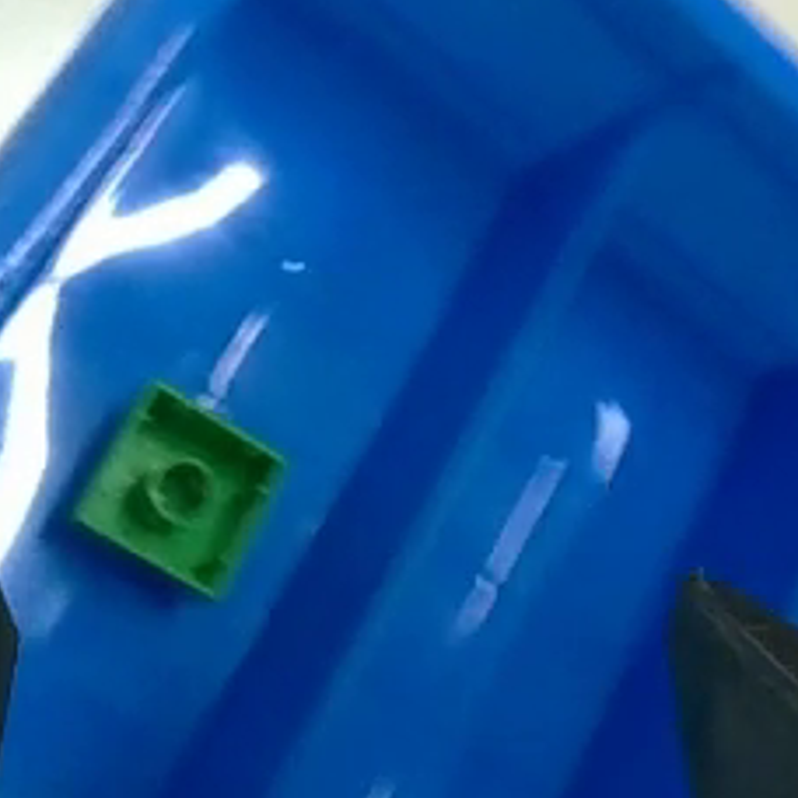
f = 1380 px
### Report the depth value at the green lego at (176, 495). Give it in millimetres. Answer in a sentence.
The camera is separated from the green lego at (176, 495) by 267 mm.

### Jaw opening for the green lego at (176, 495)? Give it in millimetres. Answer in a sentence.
The true width of the green lego at (176, 495) is 32 mm.

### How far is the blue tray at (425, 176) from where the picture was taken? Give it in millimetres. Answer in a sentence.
In this image, the depth of the blue tray at (425, 176) is roughly 316 mm.

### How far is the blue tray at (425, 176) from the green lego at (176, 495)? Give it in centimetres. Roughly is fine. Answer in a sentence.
From the blue tray at (425, 176) to the green lego at (176, 495) it is 10 cm.

